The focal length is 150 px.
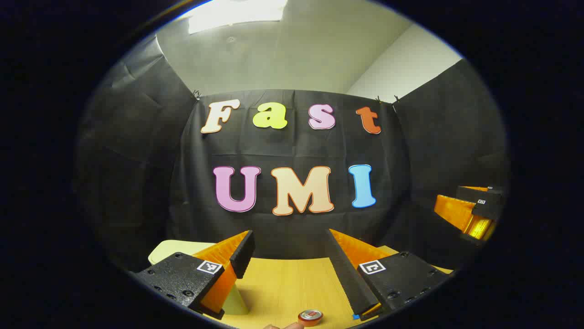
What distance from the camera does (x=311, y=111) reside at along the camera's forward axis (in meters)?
0.882

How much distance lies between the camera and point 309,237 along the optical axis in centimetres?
68.8

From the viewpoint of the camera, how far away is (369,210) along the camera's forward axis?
2.254 ft

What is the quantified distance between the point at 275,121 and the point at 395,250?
115.5 centimetres

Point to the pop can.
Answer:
(310, 316)

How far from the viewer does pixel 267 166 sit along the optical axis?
0.778 metres

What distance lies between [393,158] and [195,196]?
1244 millimetres

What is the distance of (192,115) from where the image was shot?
33.27 inches

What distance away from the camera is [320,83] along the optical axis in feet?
6.539

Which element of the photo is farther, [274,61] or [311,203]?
[274,61]

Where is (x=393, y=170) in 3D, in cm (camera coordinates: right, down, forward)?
(61.8, 3.3, 71.8)

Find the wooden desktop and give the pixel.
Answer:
[292,283]

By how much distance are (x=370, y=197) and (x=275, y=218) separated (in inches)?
21.30

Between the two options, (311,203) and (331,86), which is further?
(331,86)

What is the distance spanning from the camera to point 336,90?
2113 millimetres

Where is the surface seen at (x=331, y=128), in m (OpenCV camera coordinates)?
(0.250, -0.268, 0.851)

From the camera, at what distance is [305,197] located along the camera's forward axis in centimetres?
73.0

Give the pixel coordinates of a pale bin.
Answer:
[175,248]

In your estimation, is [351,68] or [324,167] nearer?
[324,167]

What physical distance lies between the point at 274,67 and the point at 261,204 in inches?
82.19
